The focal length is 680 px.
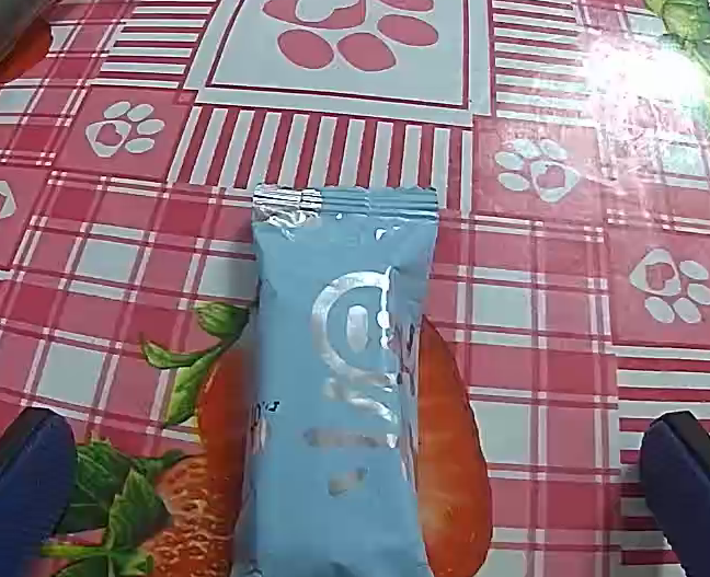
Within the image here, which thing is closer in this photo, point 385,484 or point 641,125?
point 385,484

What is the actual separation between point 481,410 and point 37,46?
15.5 centimetres

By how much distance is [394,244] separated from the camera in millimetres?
125

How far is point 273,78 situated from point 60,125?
2.17 inches

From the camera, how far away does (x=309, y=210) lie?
13.1 centimetres

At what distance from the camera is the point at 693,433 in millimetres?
97

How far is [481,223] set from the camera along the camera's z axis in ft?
0.457

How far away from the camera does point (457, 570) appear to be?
0.343ft

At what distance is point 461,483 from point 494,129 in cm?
8.3

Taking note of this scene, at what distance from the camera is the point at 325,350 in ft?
0.359

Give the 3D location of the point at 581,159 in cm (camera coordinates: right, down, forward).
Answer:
(5.3, -2.9, 14.8)

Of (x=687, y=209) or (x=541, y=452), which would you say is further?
(x=687, y=209)

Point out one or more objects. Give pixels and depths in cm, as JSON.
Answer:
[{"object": "light blue snack packet", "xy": [335, 438], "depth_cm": 10.2}]

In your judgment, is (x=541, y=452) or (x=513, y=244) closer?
(x=541, y=452)

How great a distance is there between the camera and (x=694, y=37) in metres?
0.171

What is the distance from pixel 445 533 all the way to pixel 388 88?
10.4 cm

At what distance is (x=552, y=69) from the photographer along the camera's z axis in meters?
0.163

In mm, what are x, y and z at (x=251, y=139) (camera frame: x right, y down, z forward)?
(-24, -34, 151)
